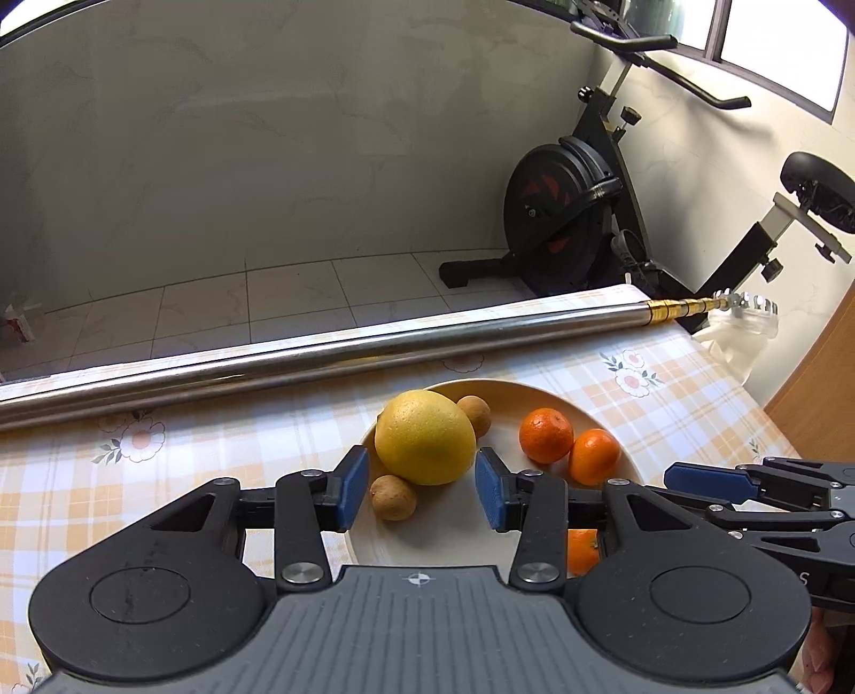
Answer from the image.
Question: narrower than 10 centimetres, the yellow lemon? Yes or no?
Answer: Yes.

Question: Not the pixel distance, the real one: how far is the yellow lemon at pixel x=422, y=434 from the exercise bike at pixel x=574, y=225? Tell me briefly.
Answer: Somewhere around 101.7 centimetres.

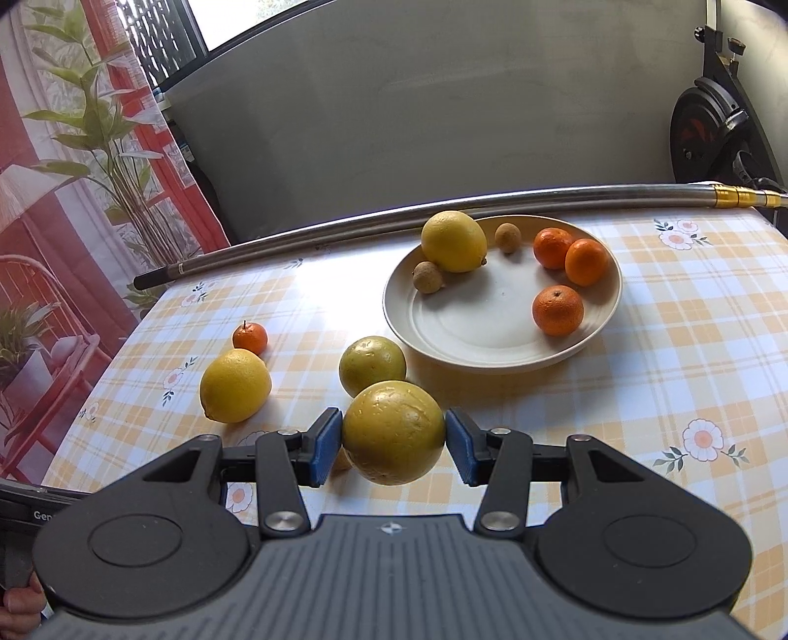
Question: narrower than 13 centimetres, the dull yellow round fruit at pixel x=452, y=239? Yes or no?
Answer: Yes.

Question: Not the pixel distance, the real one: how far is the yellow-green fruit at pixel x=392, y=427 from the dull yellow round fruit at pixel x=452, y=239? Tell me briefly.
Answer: Somewhere around 22.3 centimetres.

